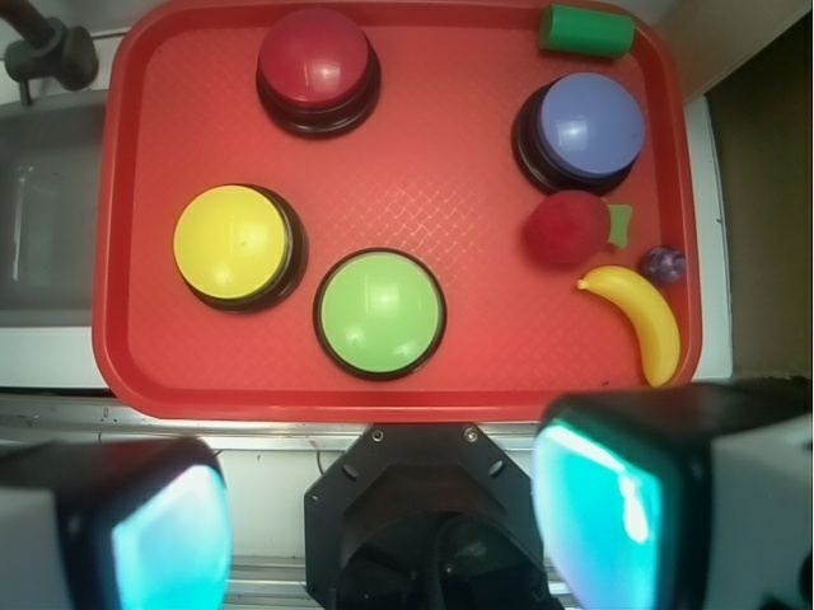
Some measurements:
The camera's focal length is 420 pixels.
camera range to the red tray ... 11.4 inches.
the red tray at (140, 154) ↔ the blue button at (590, 122) distance ... 12.2 inches.
the yellow banana camera distance ... 10.9 inches.
width across the green button at (380, 311) ... 3.1 inches.
camera depth of the green button at (380, 311) ... 9.9 inches.
